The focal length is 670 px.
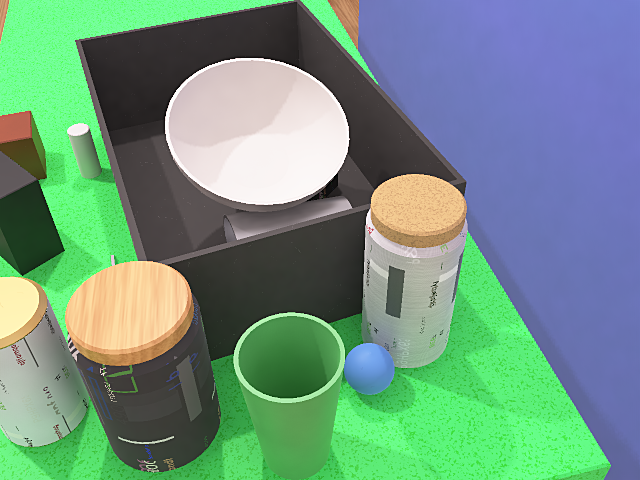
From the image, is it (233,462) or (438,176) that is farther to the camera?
(438,176)

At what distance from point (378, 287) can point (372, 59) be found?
4.594ft

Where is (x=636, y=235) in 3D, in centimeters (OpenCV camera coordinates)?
(38.9, -0.6, 83.0)

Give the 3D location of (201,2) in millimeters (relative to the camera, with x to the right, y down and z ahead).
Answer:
(-190, -381, 1082)

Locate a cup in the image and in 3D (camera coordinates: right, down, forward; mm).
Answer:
[289,372], at (-22, 94, 481)

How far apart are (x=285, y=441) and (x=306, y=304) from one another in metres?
0.146

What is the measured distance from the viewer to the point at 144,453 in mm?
465

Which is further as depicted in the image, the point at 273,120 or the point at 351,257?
the point at 273,120

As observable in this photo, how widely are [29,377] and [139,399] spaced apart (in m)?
0.088

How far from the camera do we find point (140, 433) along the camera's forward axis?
0.448 metres

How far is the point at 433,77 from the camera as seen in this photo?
4.572ft

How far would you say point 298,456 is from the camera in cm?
45.4

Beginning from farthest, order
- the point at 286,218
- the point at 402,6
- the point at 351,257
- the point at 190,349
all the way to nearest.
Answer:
1. the point at 402,6
2. the point at 286,218
3. the point at 351,257
4. the point at 190,349

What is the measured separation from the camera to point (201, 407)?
0.465 m

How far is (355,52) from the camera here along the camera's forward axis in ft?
3.120

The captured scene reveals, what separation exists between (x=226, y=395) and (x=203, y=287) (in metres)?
0.095

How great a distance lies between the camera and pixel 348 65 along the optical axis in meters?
0.695

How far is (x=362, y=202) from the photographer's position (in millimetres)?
705

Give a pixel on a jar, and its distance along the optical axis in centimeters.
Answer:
(145, 364), 40.7 centimeters
